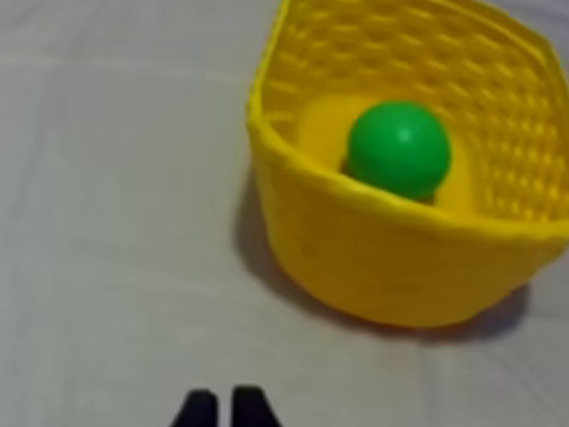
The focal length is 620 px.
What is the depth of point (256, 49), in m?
0.448
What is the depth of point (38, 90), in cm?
39.2
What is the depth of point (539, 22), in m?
0.558
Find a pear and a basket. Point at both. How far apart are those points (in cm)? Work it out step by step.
Pear: at (395, 149), depth ≈ 30.6 cm
Basket: at (395, 260), depth ≈ 26.1 cm
Difference across the image ≈ 5.9 cm
Depth difference = 30.6 - 26.1 = 4.5 cm
Straight-line distance = √(difference across the image² + depth difference²) = √(5.9² + 4.5²) = 7.4 cm
